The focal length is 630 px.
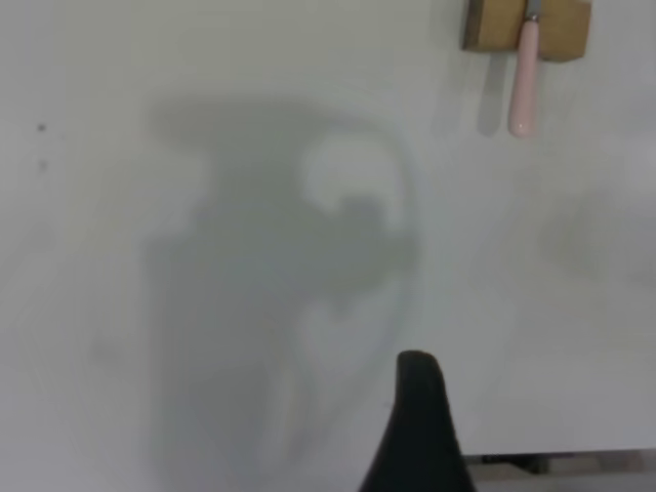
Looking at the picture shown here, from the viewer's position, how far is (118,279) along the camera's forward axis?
0.378m

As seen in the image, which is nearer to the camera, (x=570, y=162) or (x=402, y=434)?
(x=402, y=434)

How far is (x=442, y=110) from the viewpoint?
0.380m

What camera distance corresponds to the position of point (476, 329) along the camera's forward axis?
0.398 metres

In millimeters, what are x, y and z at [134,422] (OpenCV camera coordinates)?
(-123, 105, 391)

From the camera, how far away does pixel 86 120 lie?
366 millimetres

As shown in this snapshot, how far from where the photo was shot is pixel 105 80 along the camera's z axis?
36.4cm

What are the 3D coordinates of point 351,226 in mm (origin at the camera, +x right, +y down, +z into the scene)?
(10, -17, 384)

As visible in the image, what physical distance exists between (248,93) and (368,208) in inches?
3.88

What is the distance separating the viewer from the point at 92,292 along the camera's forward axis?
1.241 ft

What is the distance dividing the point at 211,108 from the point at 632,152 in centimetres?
25.8

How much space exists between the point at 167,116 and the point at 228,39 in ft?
0.186

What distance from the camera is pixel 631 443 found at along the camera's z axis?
16.38 inches

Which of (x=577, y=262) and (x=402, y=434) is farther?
(x=577, y=262)

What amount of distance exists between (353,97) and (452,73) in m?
0.061

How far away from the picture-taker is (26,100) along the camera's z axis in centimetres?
36.2

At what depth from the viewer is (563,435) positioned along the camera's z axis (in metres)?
0.412

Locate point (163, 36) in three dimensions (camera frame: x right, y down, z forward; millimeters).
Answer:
(-98, -125, 364)

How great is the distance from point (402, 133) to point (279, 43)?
0.090 m

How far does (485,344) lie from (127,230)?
232mm
